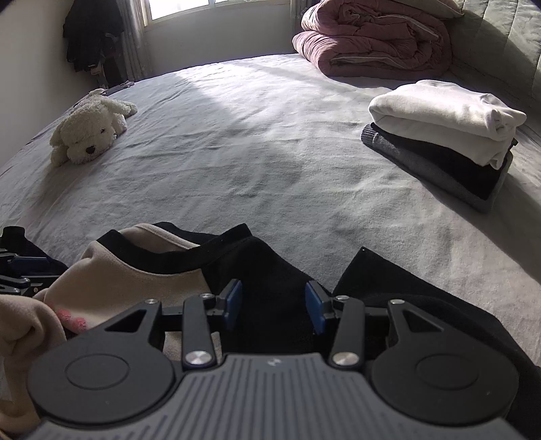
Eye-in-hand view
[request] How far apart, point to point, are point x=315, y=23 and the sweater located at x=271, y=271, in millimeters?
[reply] 863 mm.
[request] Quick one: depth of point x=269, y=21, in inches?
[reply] 68.0 in.
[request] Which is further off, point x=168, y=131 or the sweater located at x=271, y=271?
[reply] Point x=168, y=131.
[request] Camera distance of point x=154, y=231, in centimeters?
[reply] 19.5 cm.
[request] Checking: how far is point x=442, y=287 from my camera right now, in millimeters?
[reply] 160 mm.
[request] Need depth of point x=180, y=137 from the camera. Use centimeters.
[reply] 39.8 cm.
